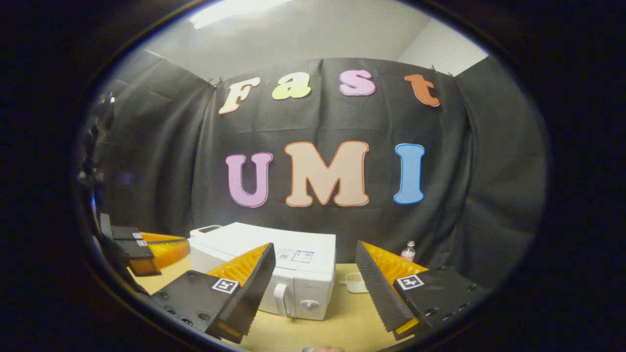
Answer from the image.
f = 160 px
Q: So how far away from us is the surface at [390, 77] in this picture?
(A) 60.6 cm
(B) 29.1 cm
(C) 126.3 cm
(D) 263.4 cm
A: A
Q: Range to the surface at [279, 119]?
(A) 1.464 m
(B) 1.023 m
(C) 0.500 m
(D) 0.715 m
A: D
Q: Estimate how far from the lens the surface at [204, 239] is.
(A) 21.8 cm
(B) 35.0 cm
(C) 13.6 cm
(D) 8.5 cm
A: B
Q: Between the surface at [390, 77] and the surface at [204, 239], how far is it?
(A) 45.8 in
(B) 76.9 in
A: A
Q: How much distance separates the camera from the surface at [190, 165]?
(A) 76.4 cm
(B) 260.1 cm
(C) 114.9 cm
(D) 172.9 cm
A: A
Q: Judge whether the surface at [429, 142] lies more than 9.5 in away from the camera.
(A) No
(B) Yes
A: B
